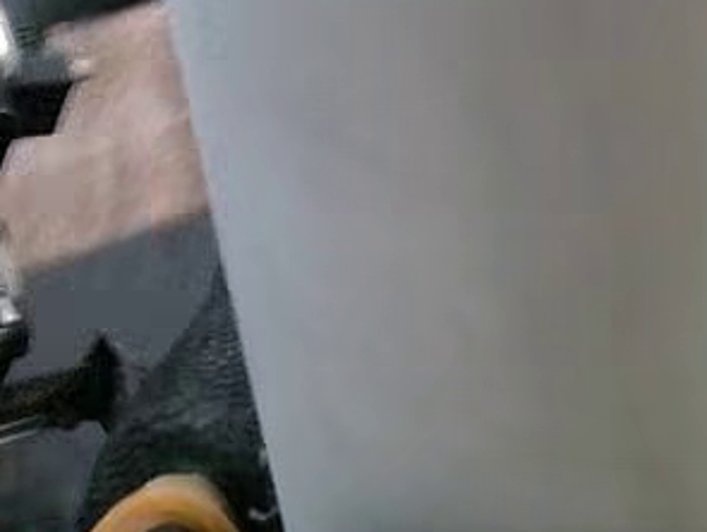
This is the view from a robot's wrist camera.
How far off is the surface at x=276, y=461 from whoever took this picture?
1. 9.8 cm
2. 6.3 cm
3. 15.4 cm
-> 2
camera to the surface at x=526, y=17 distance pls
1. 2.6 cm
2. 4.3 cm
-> 2
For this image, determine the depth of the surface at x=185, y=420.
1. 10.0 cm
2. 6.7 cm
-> 2
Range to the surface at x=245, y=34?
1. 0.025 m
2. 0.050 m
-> 2
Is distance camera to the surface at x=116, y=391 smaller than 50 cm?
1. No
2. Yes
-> 2
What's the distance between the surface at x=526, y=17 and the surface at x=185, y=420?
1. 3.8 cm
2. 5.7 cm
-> 1
